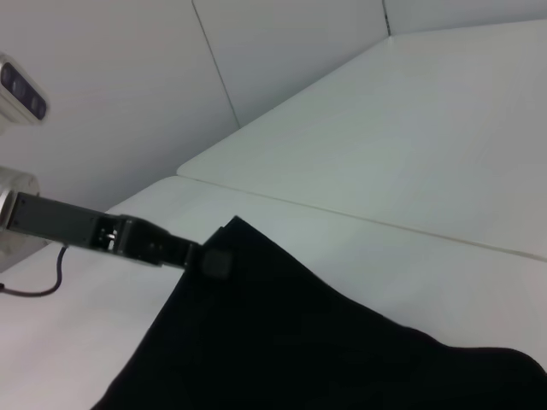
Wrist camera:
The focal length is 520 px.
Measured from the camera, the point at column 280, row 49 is 96 centimeters away.
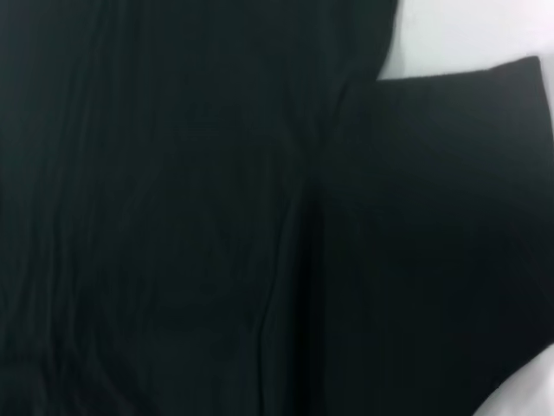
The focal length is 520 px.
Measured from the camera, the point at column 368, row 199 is 24 centimeters away.
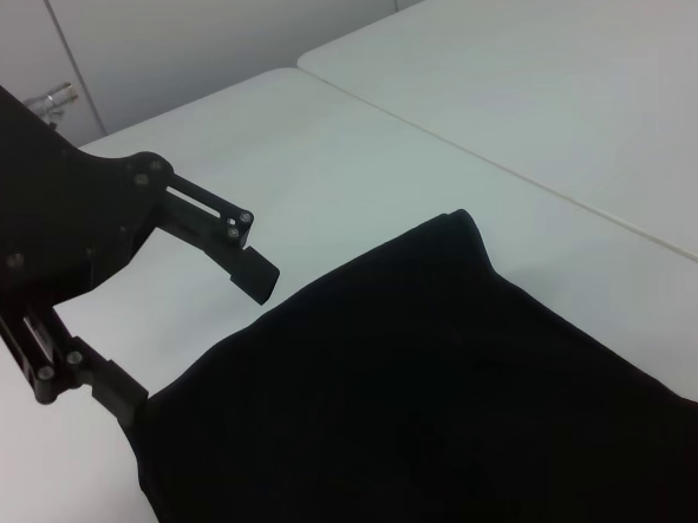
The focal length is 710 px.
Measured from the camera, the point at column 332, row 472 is 33 centimeters away.
